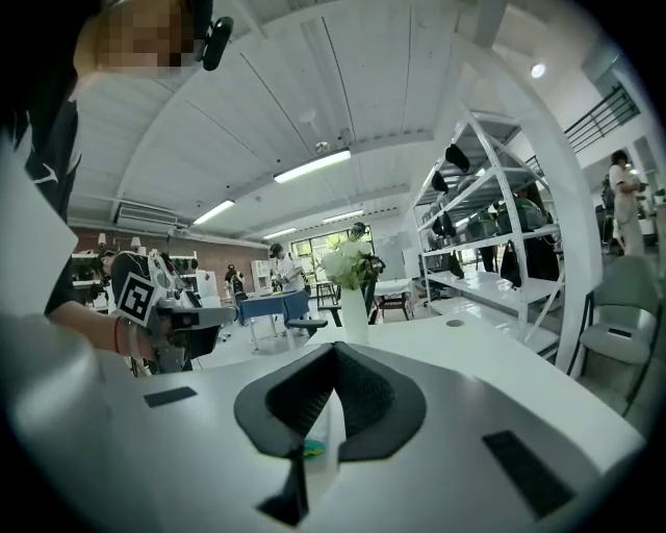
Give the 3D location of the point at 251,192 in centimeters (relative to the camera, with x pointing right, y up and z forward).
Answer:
(-151.9, 134.5, 251.4)

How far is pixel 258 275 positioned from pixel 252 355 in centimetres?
298.7

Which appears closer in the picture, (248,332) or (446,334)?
(446,334)

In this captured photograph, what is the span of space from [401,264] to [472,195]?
4157mm

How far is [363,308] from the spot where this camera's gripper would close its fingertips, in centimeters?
36.0

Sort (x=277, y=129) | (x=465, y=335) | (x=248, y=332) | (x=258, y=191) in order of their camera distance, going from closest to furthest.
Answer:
(x=465, y=335) → (x=277, y=129) → (x=258, y=191) → (x=248, y=332)

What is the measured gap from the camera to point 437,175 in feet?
4.190

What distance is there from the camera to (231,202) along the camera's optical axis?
2376mm

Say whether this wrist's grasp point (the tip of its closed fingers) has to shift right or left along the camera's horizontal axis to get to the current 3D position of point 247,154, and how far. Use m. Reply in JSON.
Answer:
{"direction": "left", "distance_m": 1.281}

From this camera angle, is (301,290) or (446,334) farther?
(301,290)

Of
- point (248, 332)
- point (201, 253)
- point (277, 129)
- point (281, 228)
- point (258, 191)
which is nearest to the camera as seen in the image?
point (277, 129)

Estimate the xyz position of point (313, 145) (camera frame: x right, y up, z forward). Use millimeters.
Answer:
(-315, 1796, 1995)

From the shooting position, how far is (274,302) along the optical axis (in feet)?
6.248

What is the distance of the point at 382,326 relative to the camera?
56.3cm

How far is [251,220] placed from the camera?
4.037 metres

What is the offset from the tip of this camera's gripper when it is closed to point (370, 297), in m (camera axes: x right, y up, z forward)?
(0.209, -0.122, 0.754)

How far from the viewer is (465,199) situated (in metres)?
1.056

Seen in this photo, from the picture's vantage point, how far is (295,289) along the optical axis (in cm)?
228.3

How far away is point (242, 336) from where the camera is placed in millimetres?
2699

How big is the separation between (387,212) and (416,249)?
1.544 meters

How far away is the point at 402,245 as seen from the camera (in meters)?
4.967

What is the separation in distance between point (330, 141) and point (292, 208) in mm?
2291

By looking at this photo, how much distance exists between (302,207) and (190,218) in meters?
2.889

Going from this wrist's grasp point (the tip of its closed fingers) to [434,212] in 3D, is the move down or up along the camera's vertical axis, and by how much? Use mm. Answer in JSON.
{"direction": "up", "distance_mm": 761}

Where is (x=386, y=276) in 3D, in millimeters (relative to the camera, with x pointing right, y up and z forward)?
(1699, -342, 5032)

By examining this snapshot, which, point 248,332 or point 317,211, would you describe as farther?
point 317,211

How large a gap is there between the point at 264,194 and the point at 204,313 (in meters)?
3.509
